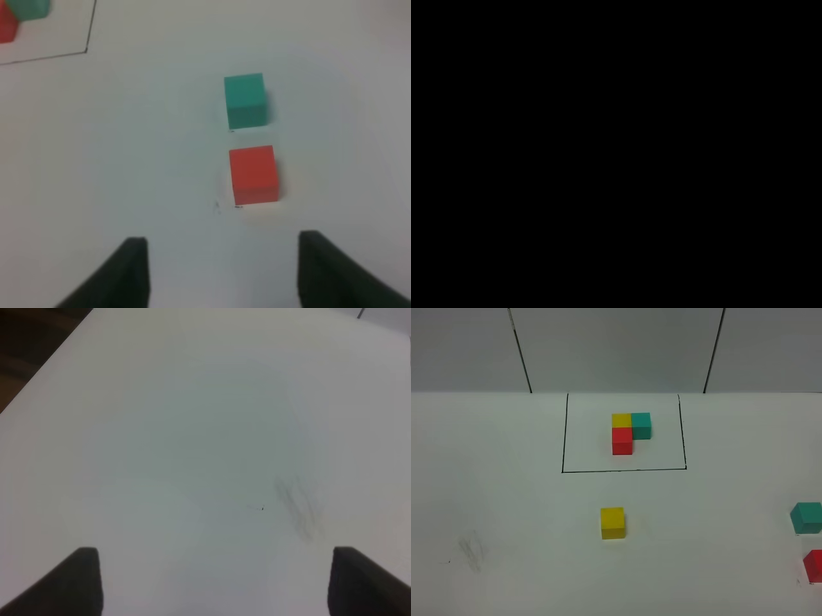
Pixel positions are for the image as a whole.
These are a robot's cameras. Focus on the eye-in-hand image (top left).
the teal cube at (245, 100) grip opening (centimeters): 4.0
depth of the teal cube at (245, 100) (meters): 0.381
